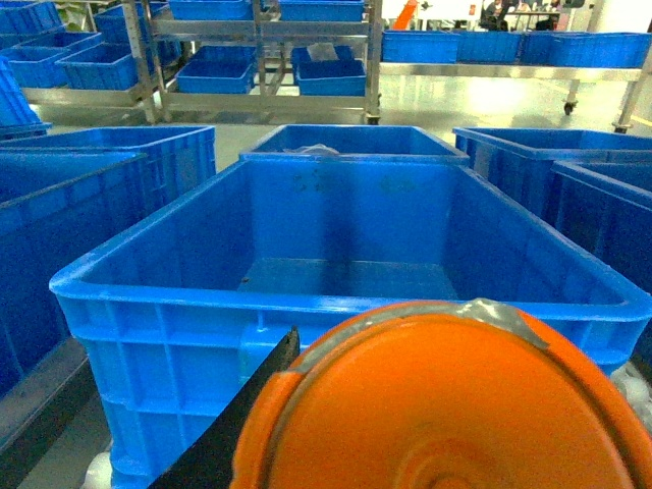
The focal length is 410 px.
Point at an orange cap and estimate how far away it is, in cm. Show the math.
Location: (448, 409)
Endpoints: (260, 394), (620, 394)
Apparent span = 620 - 260 = 360 px
Physical span ≈ 6.8 cm
Distance = focal length × physical span / apparent span = 410 × 6.8 / 360 = 7.7 cm
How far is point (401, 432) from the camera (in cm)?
7.6
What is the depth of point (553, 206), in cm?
60.1
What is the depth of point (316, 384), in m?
0.081
